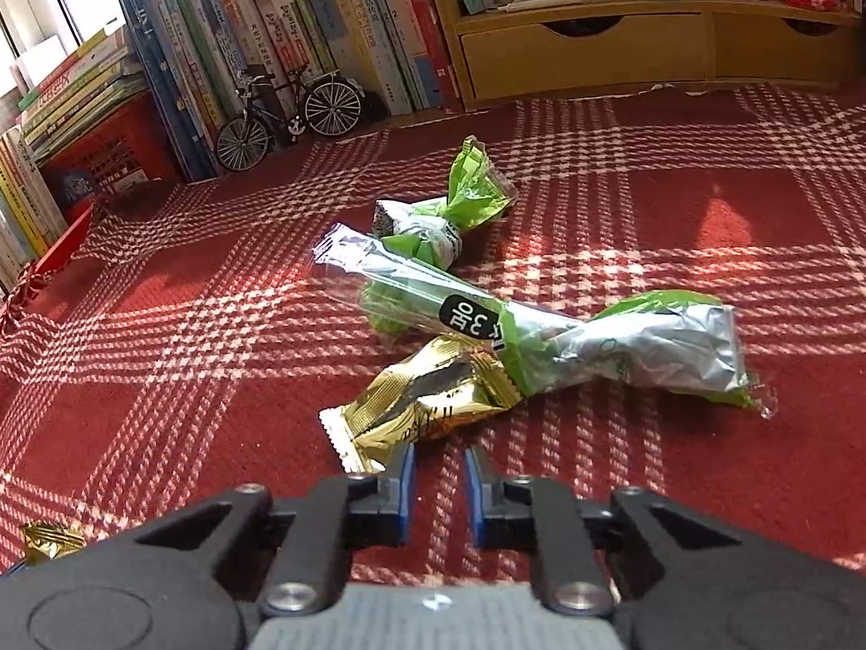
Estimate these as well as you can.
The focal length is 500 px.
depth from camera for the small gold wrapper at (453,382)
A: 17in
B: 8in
B
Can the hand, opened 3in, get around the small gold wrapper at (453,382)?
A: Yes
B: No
A
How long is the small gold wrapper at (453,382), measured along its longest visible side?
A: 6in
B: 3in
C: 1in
B
